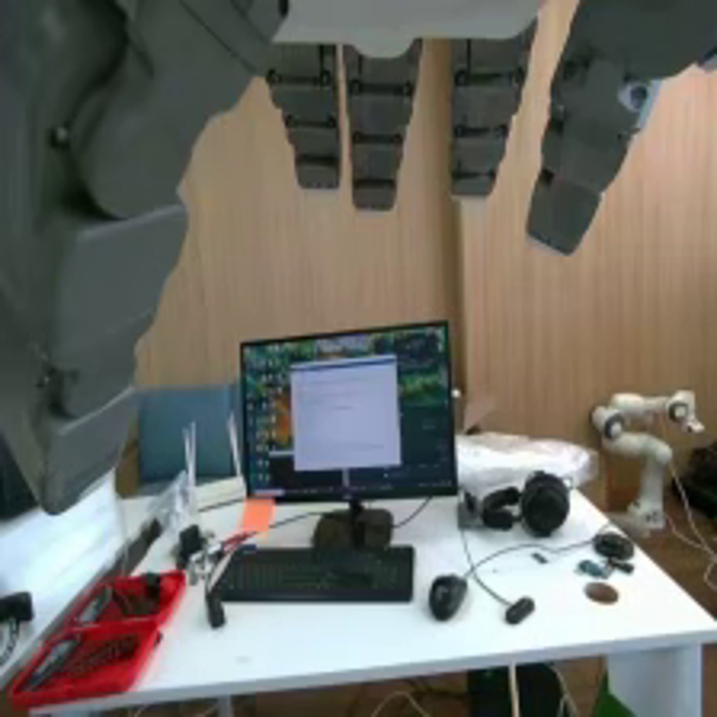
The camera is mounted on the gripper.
physical length of the monitor at (353, 417) ... 526 millimeters
the monitor at (353, 417) distance from lens ... 1109 millimeters
